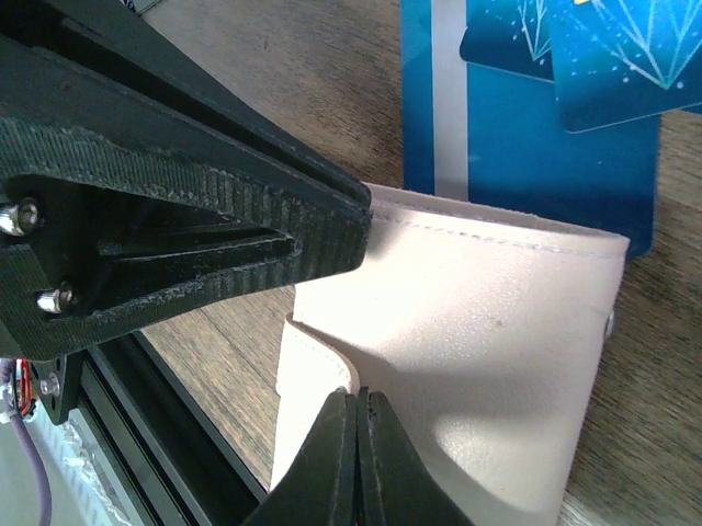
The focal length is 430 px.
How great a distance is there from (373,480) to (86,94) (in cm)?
7.2

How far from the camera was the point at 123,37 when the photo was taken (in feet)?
0.26

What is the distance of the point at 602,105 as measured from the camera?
0.267 feet

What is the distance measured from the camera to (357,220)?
8.7cm

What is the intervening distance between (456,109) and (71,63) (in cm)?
7.7

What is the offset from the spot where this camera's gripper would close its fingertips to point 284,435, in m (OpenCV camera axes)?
(-0.021, 0.017, 0.031)

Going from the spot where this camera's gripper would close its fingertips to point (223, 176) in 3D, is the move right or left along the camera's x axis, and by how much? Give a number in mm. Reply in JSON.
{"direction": "left", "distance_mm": 23}

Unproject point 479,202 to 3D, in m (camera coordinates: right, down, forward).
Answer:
(0.031, -0.014, 0.100)

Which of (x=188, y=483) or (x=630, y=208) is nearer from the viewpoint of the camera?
(x=630, y=208)

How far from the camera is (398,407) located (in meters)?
0.10

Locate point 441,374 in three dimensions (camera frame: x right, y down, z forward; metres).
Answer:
(0.019, 0.023, 0.089)

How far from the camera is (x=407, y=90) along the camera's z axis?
10.8 centimetres

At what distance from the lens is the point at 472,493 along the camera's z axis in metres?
0.09

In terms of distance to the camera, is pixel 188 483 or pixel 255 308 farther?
pixel 188 483

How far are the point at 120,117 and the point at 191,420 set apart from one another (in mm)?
189

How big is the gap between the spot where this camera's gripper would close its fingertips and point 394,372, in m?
0.01

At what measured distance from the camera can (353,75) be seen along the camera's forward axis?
0.12 m

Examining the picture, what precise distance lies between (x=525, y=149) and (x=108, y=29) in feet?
0.28

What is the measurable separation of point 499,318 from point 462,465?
1.24 inches

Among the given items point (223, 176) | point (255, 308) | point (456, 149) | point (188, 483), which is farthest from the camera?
point (188, 483)

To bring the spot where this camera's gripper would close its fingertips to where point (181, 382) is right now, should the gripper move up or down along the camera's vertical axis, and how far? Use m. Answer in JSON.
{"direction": "down", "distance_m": 0.025}

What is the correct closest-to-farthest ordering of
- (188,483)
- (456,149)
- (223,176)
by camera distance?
(223,176), (456,149), (188,483)

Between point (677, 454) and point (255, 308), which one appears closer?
point (677, 454)

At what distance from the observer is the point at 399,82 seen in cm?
10.9

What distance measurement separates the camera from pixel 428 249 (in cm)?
9.0

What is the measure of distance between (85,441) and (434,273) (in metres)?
0.28

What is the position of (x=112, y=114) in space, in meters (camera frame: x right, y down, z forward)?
(-0.037, -0.023, 0.066)
